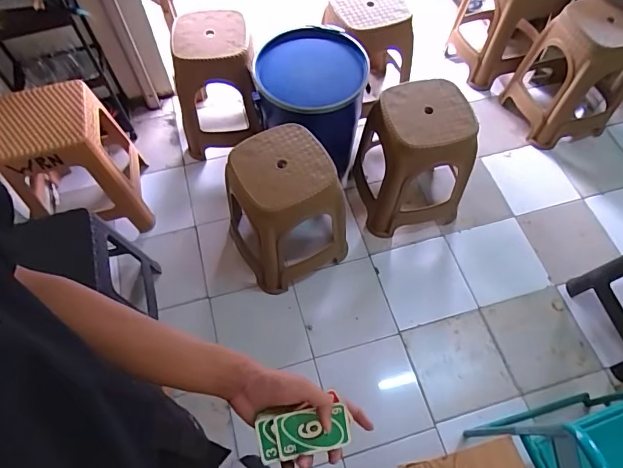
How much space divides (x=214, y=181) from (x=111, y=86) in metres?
0.555

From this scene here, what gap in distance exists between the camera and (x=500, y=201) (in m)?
1.660

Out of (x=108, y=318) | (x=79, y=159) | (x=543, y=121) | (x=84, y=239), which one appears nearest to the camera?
(x=108, y=318)

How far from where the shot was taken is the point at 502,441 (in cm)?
67.7

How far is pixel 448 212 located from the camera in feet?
5.125

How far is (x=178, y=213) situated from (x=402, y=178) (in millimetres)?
872

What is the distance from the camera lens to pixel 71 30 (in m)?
1.522

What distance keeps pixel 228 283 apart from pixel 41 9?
104.2 cm

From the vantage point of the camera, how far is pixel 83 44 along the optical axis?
1.546 m

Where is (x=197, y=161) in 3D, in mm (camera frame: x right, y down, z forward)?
(-473, -303, 1804)

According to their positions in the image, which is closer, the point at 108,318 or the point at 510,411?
the point at 108,318

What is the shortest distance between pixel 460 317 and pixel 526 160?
2.697 feet

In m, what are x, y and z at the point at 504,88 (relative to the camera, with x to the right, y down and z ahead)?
(0.875, -0.657, 1.962)

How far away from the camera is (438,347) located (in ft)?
4.732

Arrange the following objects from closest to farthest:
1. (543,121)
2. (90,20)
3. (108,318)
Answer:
(108,318), (90,20), (543,121)

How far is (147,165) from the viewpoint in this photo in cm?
177.8

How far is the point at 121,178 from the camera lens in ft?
4.667

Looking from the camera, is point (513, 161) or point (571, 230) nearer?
point (571, 230)

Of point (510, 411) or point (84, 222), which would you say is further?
point (510, 411)

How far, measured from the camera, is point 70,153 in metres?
1.259

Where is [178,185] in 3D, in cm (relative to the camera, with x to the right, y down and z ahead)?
(-53.7, -19.6, 174.8)

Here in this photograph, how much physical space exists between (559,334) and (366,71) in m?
1.097

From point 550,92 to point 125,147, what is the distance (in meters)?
1.937
